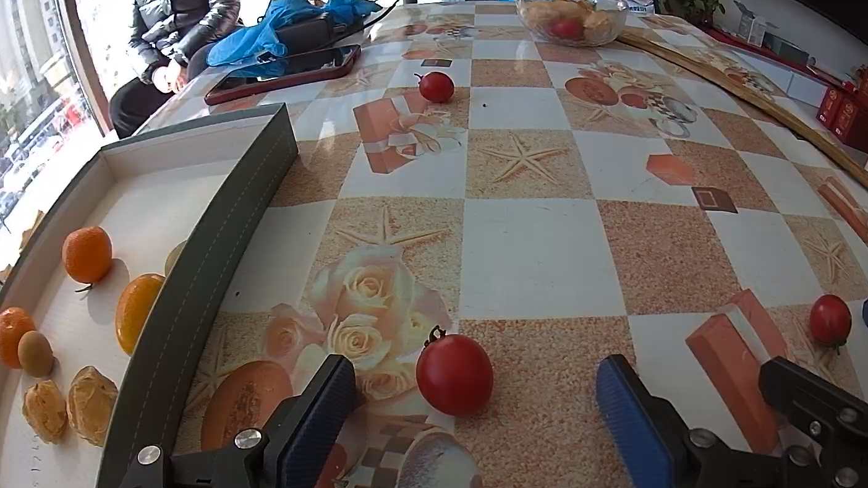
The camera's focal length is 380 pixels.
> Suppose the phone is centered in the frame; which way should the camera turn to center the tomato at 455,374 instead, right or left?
right
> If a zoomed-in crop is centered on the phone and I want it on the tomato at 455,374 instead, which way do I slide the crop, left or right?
right
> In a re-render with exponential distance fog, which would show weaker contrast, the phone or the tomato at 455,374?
the phone
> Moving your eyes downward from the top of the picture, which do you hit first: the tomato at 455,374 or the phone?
the phone
